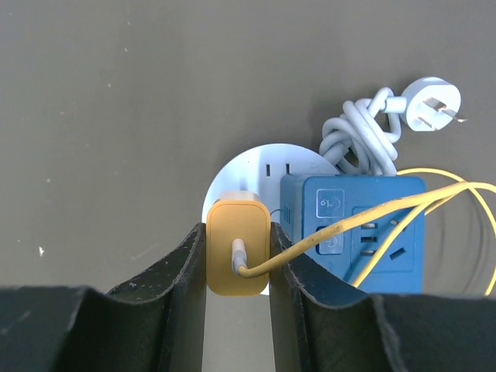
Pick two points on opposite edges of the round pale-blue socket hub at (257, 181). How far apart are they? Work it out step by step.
Actual size ~ 4.4 cm
Endpoints: (236, 156), (280, 208)
Apparent size = sqrt((280 - 236)**2 + (208 - 156)**2) = 68 px
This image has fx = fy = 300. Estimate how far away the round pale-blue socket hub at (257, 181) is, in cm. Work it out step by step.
Depth = focal length * actual size / apparent size = 300 * 4.4 / 68 = 19.4 cm
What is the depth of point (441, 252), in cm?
23.8
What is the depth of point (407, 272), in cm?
14.5
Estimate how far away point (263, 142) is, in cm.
22.5
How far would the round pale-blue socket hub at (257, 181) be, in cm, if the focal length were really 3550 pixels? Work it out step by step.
Depth = focal length * actual size / apparent size = 3550 * 4.4 / 68 = 229.7 cm
